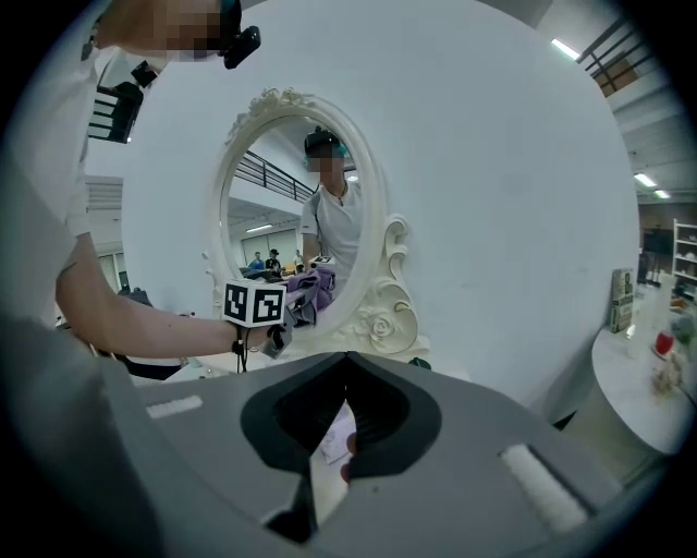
[request] Give me the direct distance from the spot at pixel [406, 201] to the spot at pixel [361, 130]. I need it in cm.
[reply] Roughly 18.3 cm in a straight line.
[request] Give the depth of the spot at pixel [361, 130] relative to the camera. I need it in cm.
[reply] It's about 28.3 cm away.
[request] what's the real distance the spot at pixel [337, 329] to the spot at pixel [227, 299]
I need it in cm.
[reply] Around 25.2 cm.
[request] Of the two, the spot at pixel [337, 329] and the spot at pixel [422, 164], which is closest to the camera?
[reply] Going with the spot at pixel [422, 164].
[request] Can you tell how far the spot at pixel [227, 299] is from the camera (cm)?
[reply] Looks like 22.1 cm.
[request] Depth to the spot at pixel [481, 296], please. I need it in cm.
[reply] Looks like 31.4 cm.
[request] Does the spot at pixel [406, 201] fall at a range of less than 60 cm from the camera?
[reply] Yes.
